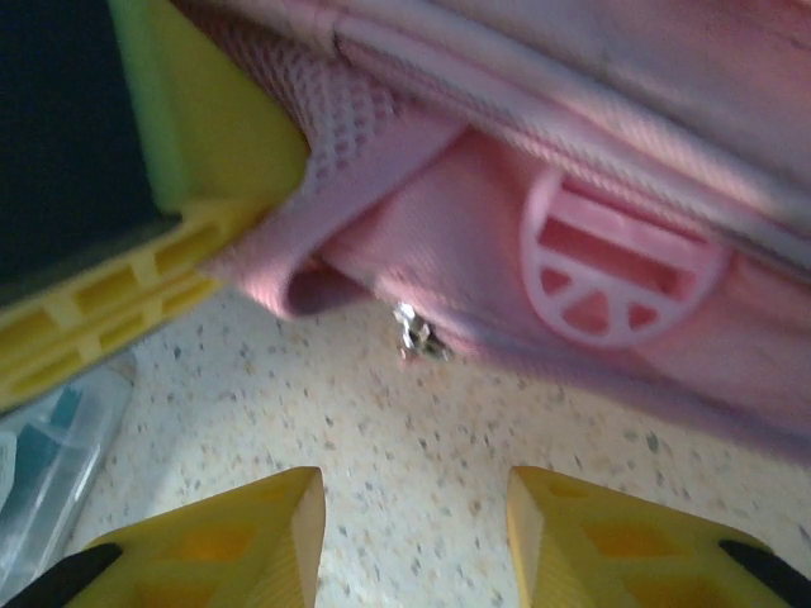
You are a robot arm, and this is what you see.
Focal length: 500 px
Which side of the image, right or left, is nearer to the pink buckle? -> right
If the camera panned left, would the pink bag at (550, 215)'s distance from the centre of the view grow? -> yes
